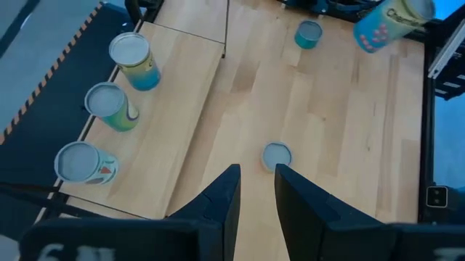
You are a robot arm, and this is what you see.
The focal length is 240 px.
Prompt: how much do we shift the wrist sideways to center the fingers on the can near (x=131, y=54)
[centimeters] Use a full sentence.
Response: The left/right displacement of the can near (x=131, y=54) relative to the tool tip is 19.2 centimeters to the left.

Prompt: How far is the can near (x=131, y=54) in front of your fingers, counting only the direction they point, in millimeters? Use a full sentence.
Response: The approach depth from the fingertips to the can near (x=131, y=54) is about 336 millimeters.

